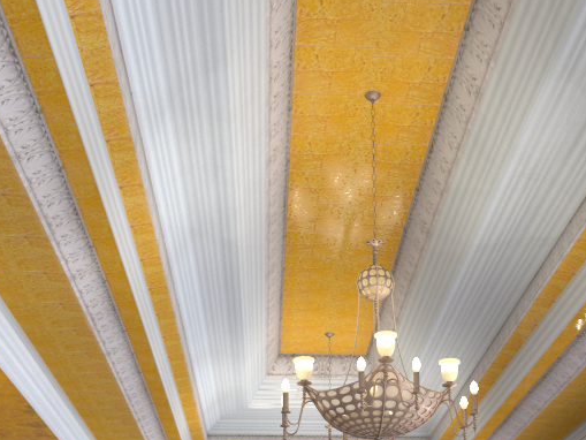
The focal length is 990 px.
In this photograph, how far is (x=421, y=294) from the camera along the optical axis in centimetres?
796

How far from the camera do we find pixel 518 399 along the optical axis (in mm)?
8043

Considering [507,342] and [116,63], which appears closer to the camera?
[116,63]

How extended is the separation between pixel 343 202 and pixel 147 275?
166 centimetres

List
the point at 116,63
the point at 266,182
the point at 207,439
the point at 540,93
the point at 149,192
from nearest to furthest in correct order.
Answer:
the point at 116,63 → the point at 540,93 → the point at 149,192 → the point at 266,182 → the point at 207,439

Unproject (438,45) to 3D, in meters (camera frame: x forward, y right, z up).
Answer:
(5.73, 0.79, 0.91)

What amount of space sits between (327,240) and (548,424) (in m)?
2.56

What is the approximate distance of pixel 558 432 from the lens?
28.3 ft

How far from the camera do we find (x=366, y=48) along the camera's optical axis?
5770 mm

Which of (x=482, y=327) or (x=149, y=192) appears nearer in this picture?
(x=149, y=192)

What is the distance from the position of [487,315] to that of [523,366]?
0.49 meters

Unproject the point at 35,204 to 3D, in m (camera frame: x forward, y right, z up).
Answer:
(4.90, -1.23, 0.06)

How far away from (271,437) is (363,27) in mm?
5953

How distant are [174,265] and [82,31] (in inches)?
105

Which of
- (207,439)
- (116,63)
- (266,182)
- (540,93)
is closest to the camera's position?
(116,63)

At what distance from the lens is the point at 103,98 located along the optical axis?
466 cm

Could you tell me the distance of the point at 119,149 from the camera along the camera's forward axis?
504 centimetres

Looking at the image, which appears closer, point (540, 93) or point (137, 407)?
point (540, 93)

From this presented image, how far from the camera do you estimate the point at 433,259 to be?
24.4 feet

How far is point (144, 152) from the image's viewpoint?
17.8 feet

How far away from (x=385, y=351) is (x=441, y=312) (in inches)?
116

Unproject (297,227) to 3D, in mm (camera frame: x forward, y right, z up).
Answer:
(7648, 35, -66)

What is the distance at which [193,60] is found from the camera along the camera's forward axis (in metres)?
5.03
